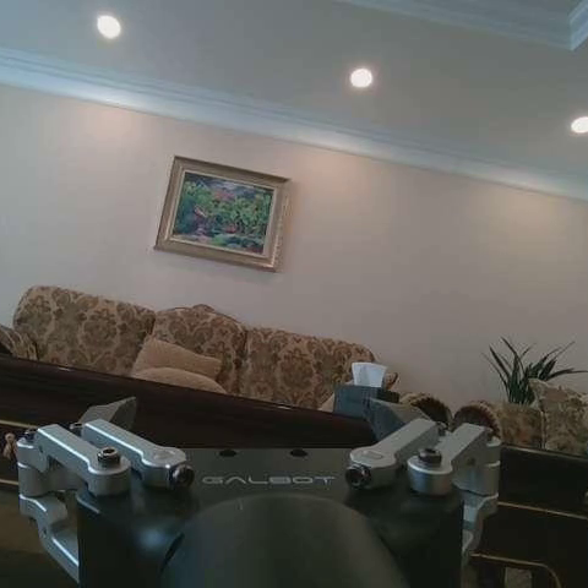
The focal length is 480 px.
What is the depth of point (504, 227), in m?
3.32
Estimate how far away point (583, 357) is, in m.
3.17
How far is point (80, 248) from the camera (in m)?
3.03
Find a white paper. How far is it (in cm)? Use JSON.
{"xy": [369, 374], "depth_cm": 127.4}
